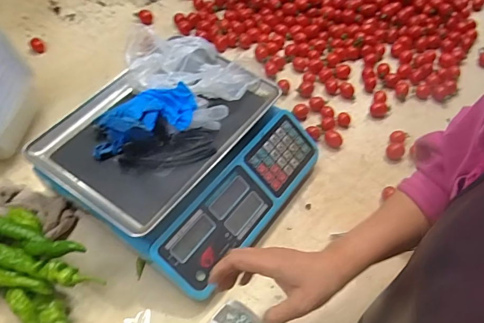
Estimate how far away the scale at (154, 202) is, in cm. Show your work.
Edges: (102, 88), (273, 222)
Physical size ≈ 35.0 cm
Size in the image = √((273 − 102)² + (222 − 88)²) = 217 px
Focal length ≈ 400 px
Depth = focal length × physical size / size in the image = 400 × 35.0 / 217 = 64.5 cm
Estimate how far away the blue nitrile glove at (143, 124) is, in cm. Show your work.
Edges: (96, 146), (195, 109)
Physical size ≈ 15.3 cm
Size in the image = √((195 − 96)² + (146 − 109)²) = 106 px
Depth = focal length × physical size / size in the image = 400 × 15.3 / 106 = 57.7 cm
